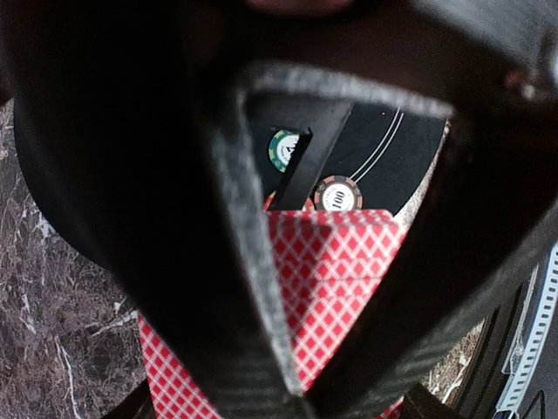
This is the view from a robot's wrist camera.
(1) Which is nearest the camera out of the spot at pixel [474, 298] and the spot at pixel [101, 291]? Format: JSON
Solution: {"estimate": "spot at pixel [474, 298]"}
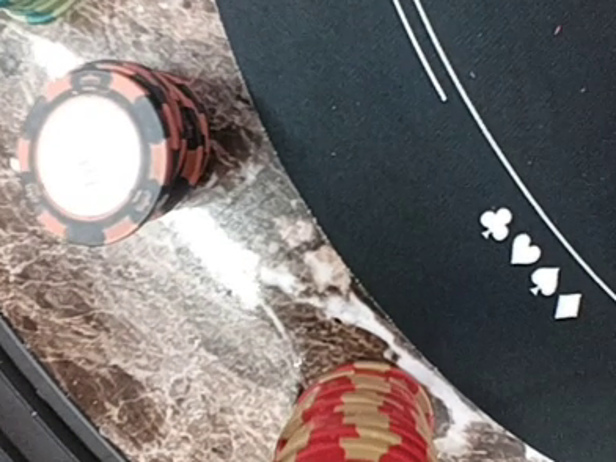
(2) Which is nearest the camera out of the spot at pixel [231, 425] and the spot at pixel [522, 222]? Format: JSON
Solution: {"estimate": "spot at pixel [522, 222]"}
